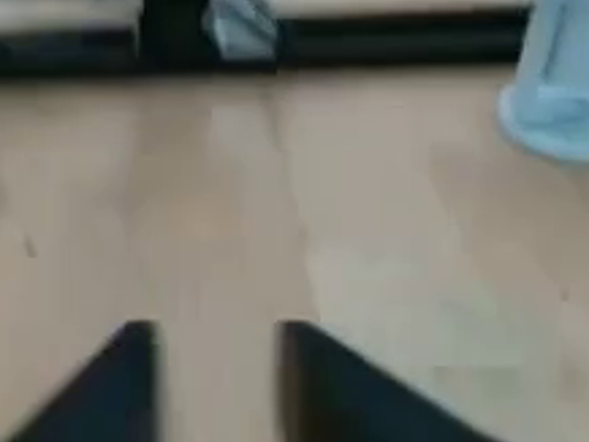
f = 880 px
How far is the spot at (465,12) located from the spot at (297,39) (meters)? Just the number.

0.120

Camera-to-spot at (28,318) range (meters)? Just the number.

0.426

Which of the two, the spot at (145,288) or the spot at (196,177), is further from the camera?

spot at (196,177)

